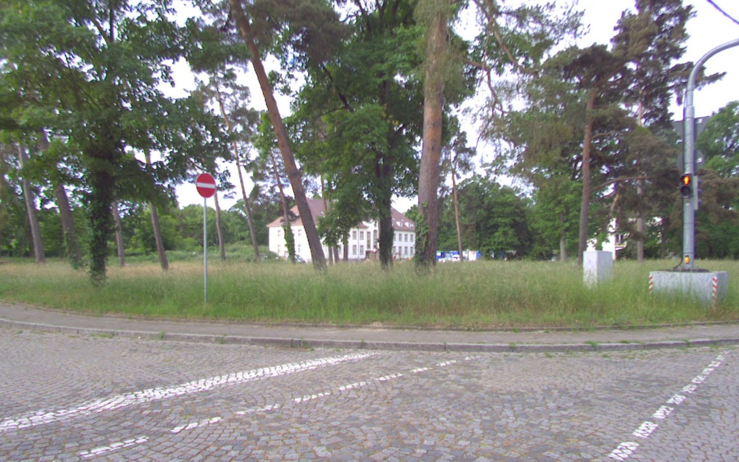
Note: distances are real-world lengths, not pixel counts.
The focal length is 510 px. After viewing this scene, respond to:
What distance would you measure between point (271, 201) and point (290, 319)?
51908 mm

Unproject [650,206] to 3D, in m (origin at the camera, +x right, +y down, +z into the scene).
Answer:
(14.85, -1.22, 27.80)

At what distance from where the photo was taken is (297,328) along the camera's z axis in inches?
408

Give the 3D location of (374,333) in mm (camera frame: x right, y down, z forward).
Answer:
(87, 1934, 9846)

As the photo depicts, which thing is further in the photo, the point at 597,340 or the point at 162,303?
the point at 162,303

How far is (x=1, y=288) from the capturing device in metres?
16.9

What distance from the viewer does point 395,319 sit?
1043 cm

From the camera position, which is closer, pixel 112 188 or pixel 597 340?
pixel 597 340

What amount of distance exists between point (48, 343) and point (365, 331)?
580cm

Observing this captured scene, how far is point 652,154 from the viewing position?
25.9 meters

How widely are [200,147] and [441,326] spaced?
9.58m

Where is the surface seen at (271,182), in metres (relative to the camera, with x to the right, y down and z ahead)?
(-12.72, -6.07, 65.41)

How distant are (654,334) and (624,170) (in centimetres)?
2101

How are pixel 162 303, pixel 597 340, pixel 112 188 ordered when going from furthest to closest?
pixel 112 188
pixel 162 303
pixel 597 340

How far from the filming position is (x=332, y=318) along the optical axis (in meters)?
10.6

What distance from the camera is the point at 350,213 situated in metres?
22.2

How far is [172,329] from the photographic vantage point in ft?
34.3

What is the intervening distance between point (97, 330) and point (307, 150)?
47.7 ft

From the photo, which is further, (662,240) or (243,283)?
(662,240)

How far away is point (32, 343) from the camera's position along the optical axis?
877 centimetres

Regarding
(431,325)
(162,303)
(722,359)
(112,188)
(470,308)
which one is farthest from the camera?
(112,188)

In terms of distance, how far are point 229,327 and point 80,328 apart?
318cm

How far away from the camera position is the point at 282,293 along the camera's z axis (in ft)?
36.4
